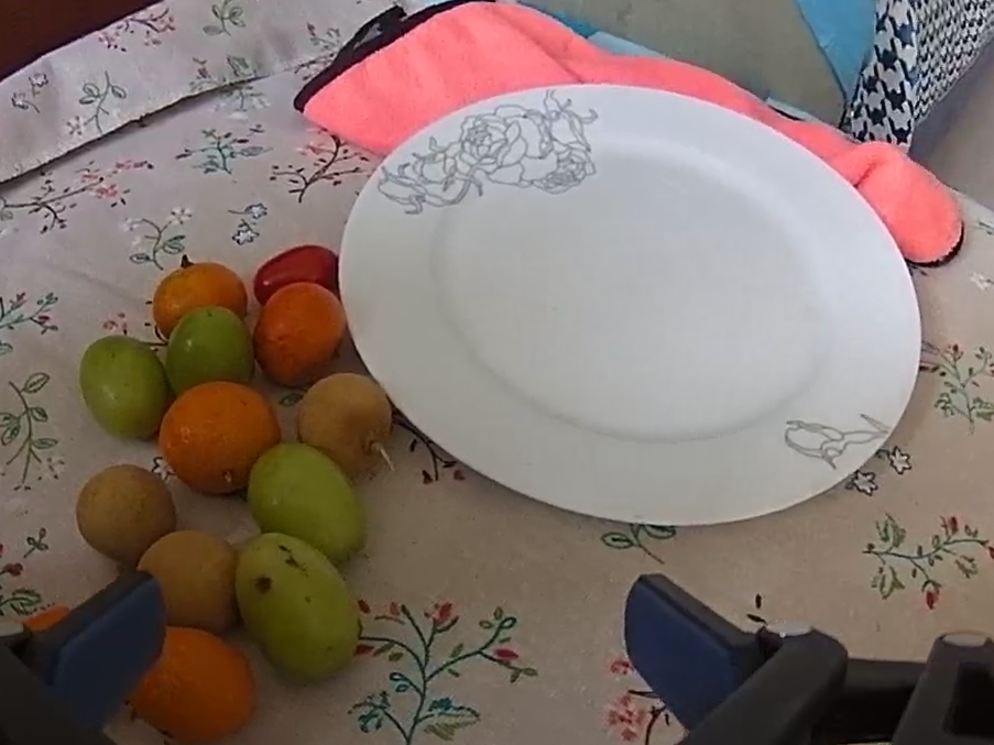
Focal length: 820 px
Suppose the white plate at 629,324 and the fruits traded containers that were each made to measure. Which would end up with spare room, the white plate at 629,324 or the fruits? the fruits
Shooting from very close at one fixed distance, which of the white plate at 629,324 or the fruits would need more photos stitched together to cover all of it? the white plate
